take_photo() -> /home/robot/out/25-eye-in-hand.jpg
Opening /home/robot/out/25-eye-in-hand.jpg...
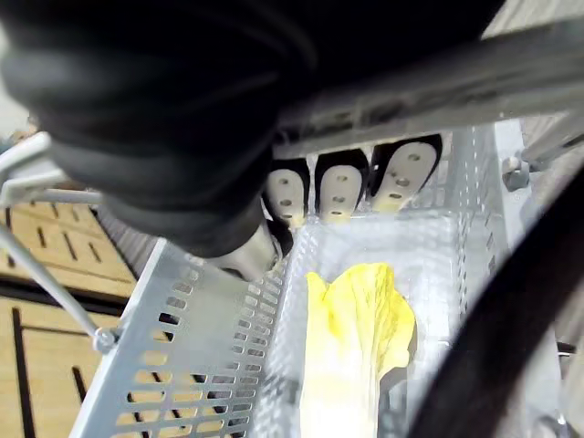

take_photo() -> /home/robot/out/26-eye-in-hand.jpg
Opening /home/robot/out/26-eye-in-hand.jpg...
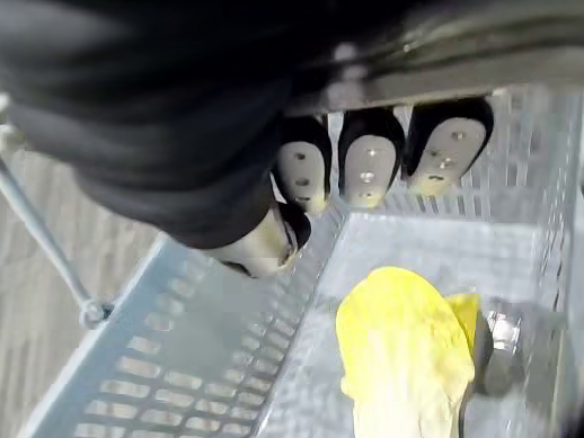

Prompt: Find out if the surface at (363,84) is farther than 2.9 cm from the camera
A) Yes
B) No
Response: A

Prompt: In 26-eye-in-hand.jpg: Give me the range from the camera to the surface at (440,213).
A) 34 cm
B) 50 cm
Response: A

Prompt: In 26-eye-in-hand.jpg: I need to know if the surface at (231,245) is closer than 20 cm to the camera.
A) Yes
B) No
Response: A

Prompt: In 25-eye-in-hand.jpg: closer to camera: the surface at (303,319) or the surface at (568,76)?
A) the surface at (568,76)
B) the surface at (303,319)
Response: A

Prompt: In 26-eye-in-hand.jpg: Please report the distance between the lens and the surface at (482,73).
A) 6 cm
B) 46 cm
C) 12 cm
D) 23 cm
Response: A

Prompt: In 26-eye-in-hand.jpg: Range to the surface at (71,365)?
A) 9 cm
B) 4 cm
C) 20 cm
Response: C

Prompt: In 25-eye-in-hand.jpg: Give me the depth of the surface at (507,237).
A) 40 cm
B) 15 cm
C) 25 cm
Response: B

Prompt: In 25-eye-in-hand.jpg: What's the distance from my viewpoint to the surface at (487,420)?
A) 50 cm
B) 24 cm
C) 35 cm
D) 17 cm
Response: D

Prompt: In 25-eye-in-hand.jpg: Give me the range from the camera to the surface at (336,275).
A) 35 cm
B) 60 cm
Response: A

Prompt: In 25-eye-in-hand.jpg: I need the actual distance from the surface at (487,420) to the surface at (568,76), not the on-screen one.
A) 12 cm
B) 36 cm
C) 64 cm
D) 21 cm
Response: D

